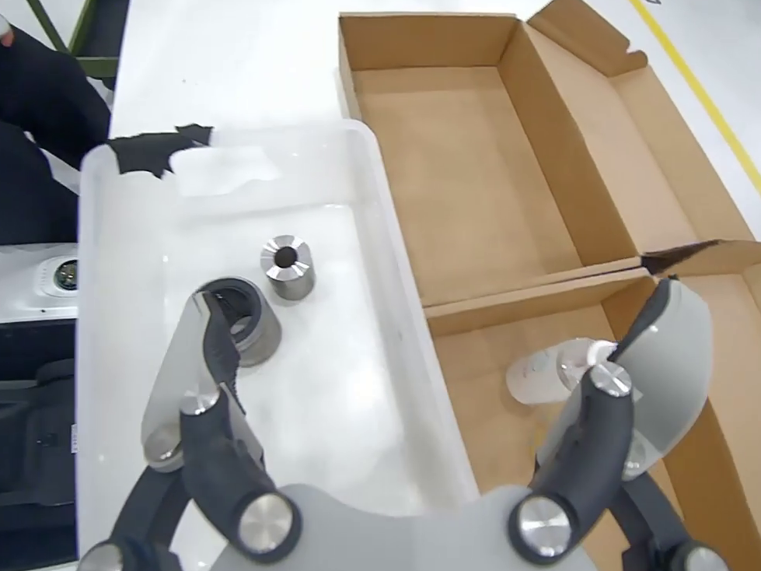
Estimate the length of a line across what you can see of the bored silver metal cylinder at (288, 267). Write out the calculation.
Physical size ≈ 3.4 cm
Opposite edges: (265, 273), (311, 263)
Size in pixels = √((311 − 265)² + (273 − 263)²) = 47 px
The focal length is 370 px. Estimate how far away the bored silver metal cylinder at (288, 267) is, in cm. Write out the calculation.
Distance from the camera = focal length × physical size / size in pixels = 370 × 3.4 / 47 = 26.8 cm
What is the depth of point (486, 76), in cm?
46.3
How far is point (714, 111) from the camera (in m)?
1.541
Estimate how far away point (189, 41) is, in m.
0.415
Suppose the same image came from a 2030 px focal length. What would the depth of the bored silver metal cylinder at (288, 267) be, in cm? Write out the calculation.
Distance from the camera = focal length × physical size / size in pixels = 2030 × 3.4 / 47 = 146.9 cm
